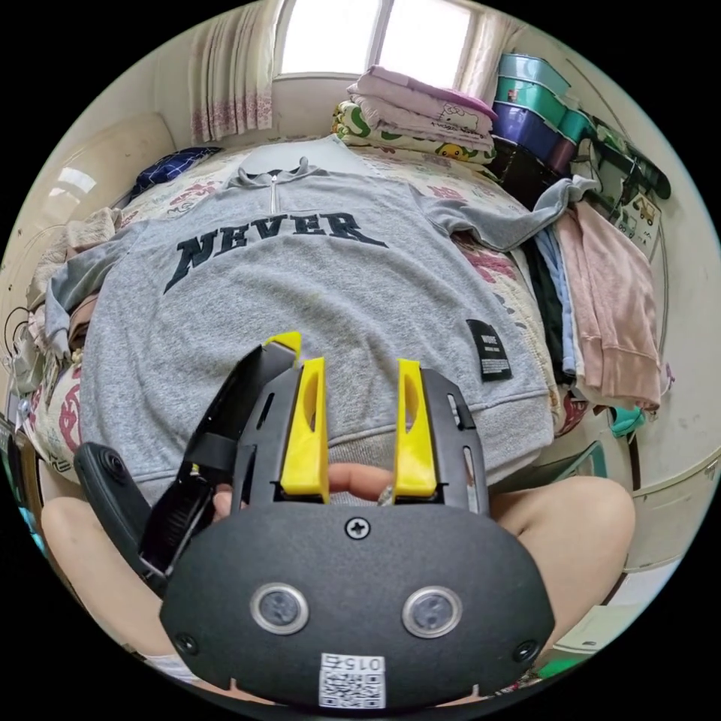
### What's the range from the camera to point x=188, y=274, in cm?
It's roughly 27.0 cm from the lens.

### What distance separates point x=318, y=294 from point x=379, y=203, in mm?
Somewhere around 352 mm.

